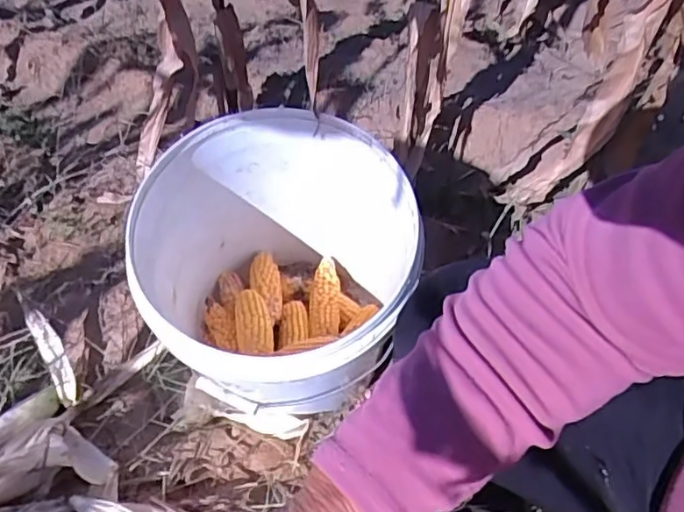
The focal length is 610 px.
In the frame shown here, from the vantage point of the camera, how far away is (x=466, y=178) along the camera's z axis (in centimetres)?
132.3

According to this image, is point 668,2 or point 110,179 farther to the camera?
point 110,179

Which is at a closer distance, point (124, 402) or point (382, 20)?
point (124, 402)

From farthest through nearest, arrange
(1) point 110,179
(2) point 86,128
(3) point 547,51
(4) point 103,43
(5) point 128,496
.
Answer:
(3) point 547,51 > (4) point 103,43 > (2) point 86,128 > (1) point 110,179 > (5) point 128,496

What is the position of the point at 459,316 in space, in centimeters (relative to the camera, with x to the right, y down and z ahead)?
(6.8, 3.5, 35.3)

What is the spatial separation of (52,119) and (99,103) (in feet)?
0.376

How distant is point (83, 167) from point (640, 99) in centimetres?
103.3

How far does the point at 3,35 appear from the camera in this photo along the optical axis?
1457mm

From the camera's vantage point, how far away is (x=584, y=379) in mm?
345

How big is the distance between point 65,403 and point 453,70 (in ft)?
3.621

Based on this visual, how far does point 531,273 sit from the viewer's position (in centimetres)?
35.2

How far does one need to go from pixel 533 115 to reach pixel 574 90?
0.193 metres

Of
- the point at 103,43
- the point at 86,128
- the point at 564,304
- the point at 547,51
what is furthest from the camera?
the point at 547,51

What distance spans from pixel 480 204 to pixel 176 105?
747 millimetres

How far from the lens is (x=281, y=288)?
92.9 centimetres

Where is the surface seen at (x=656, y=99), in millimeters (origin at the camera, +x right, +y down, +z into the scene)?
(556, -277, 1079)

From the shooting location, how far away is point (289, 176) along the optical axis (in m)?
0.800

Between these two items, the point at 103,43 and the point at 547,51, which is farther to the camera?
the point at 547,51

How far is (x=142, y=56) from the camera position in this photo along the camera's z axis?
146.1 centimetres

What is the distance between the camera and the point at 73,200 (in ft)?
3.862

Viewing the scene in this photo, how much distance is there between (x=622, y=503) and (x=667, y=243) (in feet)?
0.727

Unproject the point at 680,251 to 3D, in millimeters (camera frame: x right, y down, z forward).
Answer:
(151, -2, 272)

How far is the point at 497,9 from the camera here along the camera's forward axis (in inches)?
75.28
